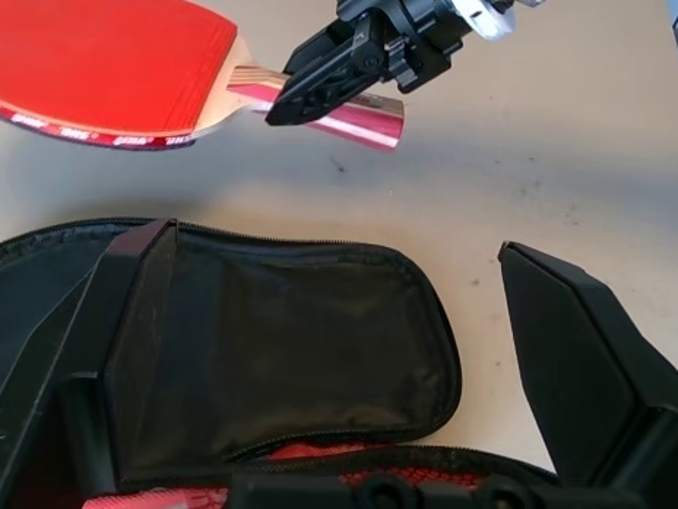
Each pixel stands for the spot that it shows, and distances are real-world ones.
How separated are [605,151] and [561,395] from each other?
345mm

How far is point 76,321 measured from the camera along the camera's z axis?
0.277 feet

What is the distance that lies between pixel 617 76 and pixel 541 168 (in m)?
0.145

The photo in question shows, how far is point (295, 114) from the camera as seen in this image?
30.9cm

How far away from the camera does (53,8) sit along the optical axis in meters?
0.324

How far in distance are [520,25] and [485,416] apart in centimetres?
39.0

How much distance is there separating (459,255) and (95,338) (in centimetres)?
27.5

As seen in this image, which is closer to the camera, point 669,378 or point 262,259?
point 669,378

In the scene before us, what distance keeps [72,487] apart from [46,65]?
0.275 metres

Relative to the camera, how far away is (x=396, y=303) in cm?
30.0

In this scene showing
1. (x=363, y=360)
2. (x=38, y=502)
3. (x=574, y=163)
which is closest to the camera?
(x=38, y=502)

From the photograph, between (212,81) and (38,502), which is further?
(212,81)

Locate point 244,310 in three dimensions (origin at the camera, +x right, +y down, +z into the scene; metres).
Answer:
(-0.048, 0.029, 0.294)

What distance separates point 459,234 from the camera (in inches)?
13.68

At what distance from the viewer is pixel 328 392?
0.267 meters

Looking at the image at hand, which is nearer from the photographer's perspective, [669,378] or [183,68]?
[669,378]

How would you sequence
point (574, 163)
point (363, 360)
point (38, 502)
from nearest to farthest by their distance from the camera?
point (38, 502)
point (363, 360)
point (574, 163)

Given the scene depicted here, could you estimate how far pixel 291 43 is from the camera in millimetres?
491

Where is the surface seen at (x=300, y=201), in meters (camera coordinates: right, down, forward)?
(-0.025, -0.034, 0.363)

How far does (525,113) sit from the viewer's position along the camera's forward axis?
1.420ft

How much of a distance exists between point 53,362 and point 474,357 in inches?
9.50

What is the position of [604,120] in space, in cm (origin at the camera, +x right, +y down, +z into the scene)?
(19.1, -9.7, 42.8)

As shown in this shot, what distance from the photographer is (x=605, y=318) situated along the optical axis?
0.097 meters
